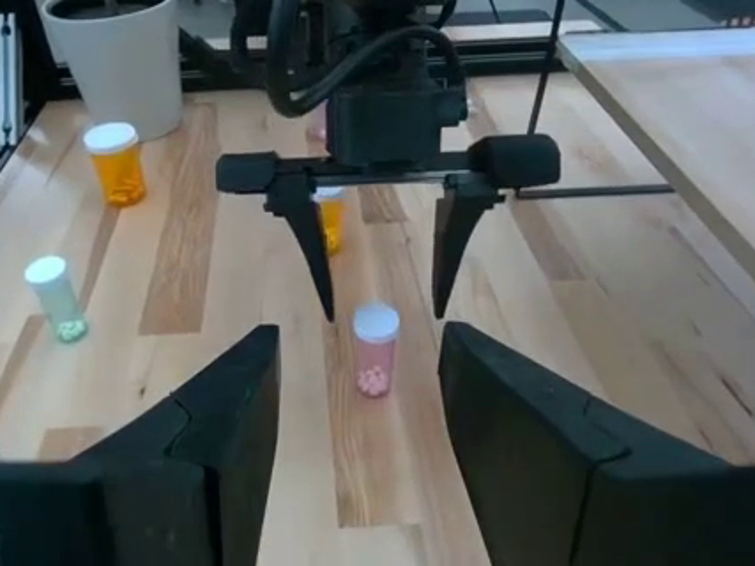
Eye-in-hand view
- the pink bottle at (377, 317) approach depth from fingertips: 0.203 m
- sideways alignment to the pink bottle at (377, 317): 0.029 m to the right
